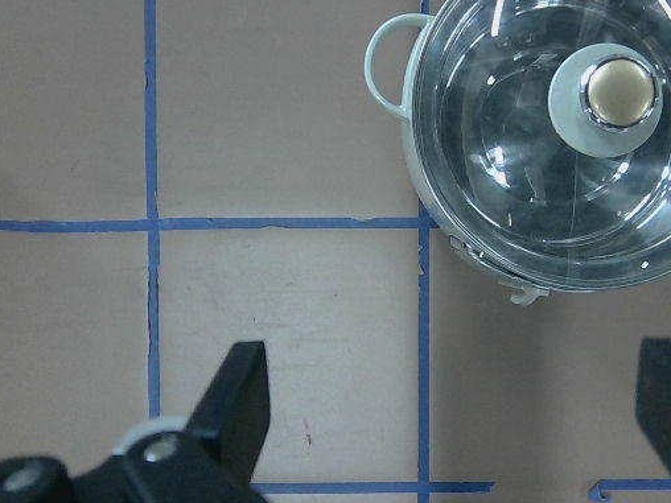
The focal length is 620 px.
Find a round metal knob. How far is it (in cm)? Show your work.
Position in the image: (621, 85)
Edge pixels: (587, 92), (655, 92)
Size in the image = 655 − 587 = 68 px
True size ≈ 3.8 cm
Depth = focal length × true size ÷ size in the image = 620 × 3.8 ÷ 68 = 34.6 cm
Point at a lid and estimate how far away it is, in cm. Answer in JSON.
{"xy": [591, 103], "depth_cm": 34.7}
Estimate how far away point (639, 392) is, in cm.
14.5
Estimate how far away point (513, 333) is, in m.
0.545
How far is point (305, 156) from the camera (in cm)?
54.0
